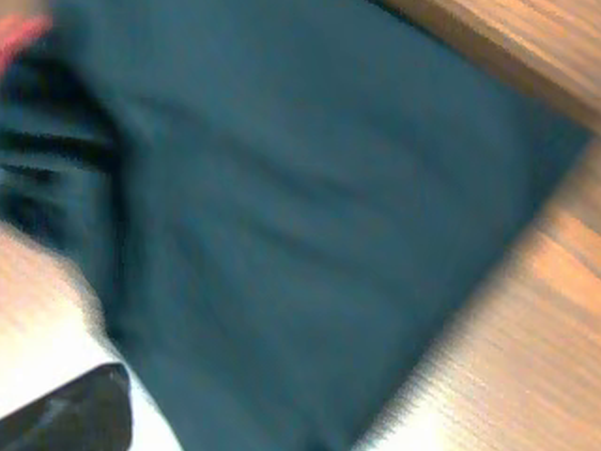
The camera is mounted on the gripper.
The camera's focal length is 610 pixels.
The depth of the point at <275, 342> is 0.242 meters.
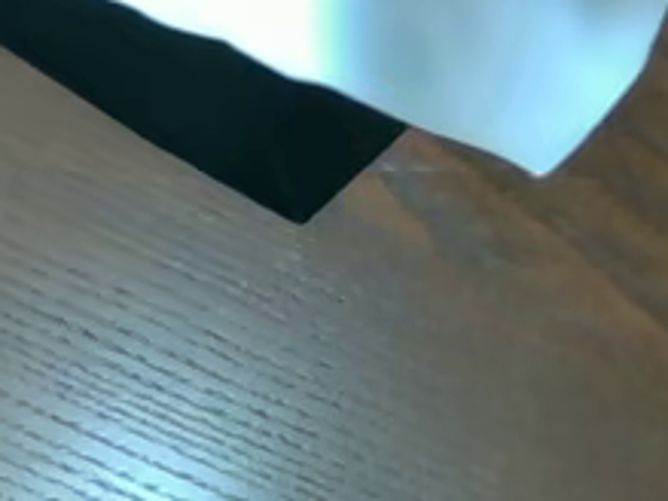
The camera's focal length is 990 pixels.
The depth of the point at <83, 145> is 0.230 meters.
